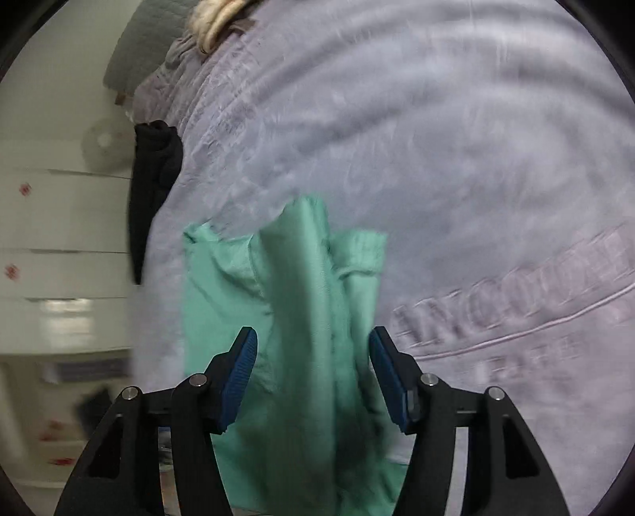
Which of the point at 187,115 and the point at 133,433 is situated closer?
the point at 133,433

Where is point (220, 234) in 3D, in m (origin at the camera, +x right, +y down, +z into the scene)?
(-0.124, -0.045, 0.311)

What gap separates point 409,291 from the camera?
0.156 metres

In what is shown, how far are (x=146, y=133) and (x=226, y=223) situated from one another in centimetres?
40.3

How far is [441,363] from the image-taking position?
0.430 feet

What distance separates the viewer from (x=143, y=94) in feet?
2.880

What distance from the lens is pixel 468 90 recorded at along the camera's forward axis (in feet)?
0.378

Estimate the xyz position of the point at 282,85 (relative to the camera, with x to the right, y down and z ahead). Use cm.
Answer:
(-3.7, -22.9, 24.1)

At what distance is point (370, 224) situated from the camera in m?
0.181

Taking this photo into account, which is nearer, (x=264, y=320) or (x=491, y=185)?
(x=491, y=185)

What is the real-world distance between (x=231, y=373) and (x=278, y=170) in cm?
22.1

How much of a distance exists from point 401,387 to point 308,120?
245 mm

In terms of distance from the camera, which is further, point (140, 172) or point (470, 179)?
point (140, 172)

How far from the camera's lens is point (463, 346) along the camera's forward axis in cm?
12.4

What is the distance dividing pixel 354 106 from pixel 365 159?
57 millimetres

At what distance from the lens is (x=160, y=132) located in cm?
43.0

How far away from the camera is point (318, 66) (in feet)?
0.652

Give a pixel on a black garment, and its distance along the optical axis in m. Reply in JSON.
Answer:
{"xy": [155, 183], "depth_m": 0.447}
